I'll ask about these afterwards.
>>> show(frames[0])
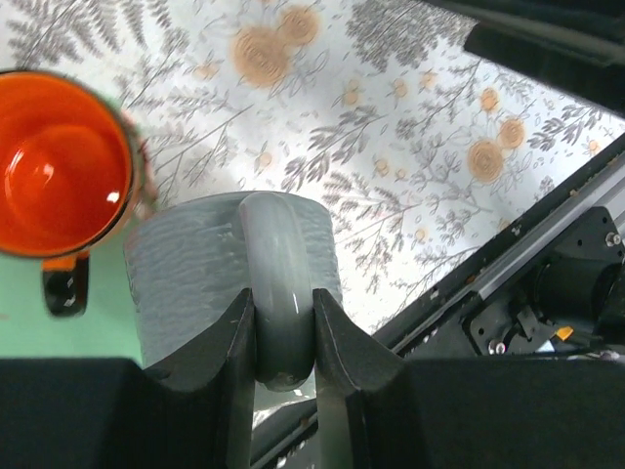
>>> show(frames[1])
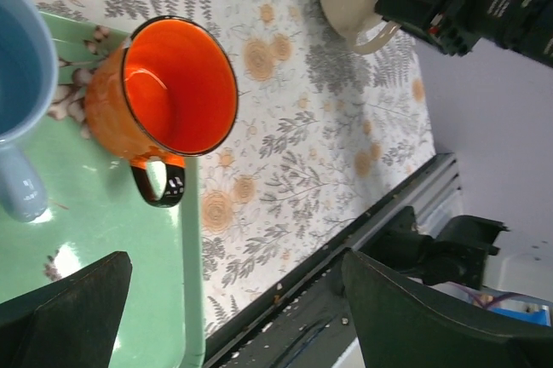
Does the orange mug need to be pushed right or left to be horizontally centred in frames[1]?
Right
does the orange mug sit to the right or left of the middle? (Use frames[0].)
Left
